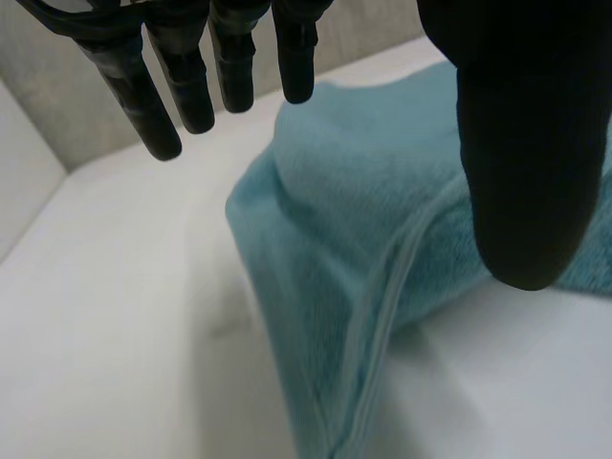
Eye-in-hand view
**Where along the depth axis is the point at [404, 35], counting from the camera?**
The camera is 728 millimeters from the point at [404, 35].

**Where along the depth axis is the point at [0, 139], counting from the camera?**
The camera is 532 millimeters from the point at [0, 139].

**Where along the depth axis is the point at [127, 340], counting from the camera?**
The camera is 246 millimeters from the point at [127, 340].

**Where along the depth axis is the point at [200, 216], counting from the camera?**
The camera is 369 millimeters from the point at [200, 216].

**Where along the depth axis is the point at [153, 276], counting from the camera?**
The camera is 301 millimeters from the point at [153, 276].

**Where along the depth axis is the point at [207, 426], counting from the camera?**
The camera is 178 millimeters from the point at [207, 426].

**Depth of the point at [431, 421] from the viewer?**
The camera is 157 millimeters from the point at [431, 421].

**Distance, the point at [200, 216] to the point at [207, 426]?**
Close to 227 millimeters.

